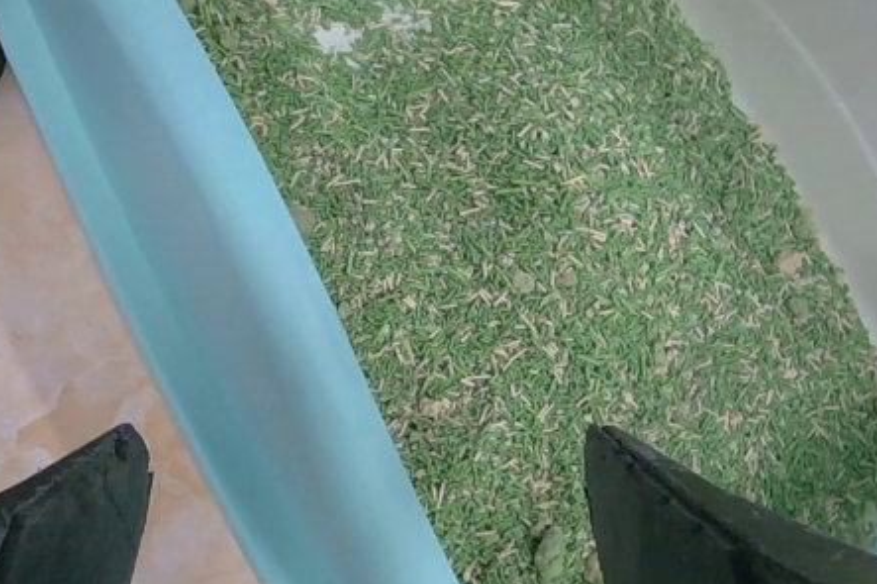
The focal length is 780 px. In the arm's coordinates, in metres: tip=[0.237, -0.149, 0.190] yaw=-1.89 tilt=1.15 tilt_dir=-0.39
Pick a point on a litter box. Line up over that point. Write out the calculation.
Litter box: at (856, 74)
Going straight down, the gripper lands at: (348, 468)
Gap right in the picture ≈ 0.239 m
Gap up in the picture ≈ 0.188 m
Picture right, in the arm's axes = (cos(yaw), sin(yaw)) = (cos(-1.89), sin(-1.89)) = (-0.314, -0.949)
Picture up, in the arm's axes = (-sin(yaw), cos(yaw)) = (0.949, -0.314)
Move = gap right × picture right + gap up × picture up = 0.239 × (-0.314, -0.949) + 0.188 × (0.949, -0.314) = (0.103, -0.286) m
Target = tip + move = (0.237, -0.149) + (0.103, -0.286) = (0.340, -0.435) m
Distance to move = √(0.103² + (-0.286)²) = 0.304 m
Lined up before moving (within 0.02 m)? 0.304 ≥ 0.02, so no
